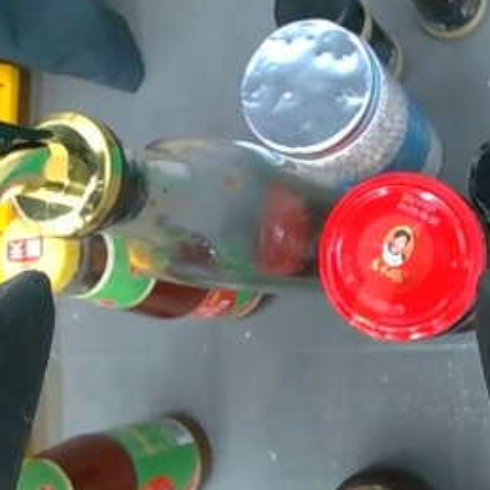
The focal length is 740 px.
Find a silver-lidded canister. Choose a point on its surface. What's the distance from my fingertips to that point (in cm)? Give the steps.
Where the fingertips would meet: at (262, 284), depth: about 14.9 cm
Silver-lidded canister: at (326, 106), depth: about 29.4 cm
Forward = object depth - fingertip depth = 29.4 - 14.9 = 14.5 cm
Right of the fingertips: about 2.1 cm
Down from the fingertips: about -5.1 cm
Total distance = sqrt(forward^2 + right^2 + down^2) = sqrt(14.5^2 + 2.1^2 + (-5.1)^2) = 15.5 cm
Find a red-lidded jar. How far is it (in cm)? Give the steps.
Pixel: (405, 248)
Edge pixels: (361, 331), (452, 190)
Apparent size = sqrt((452 - 361)^2 + (331 - 190)^2) = 168 px
Physical size: about 6.5 cm
Depth = focal length * physical size / apparent size = 740 * 6.5 / 168 = 28.6 cm
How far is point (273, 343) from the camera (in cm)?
44.6
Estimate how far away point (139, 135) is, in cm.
50.9
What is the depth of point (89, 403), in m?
0.49
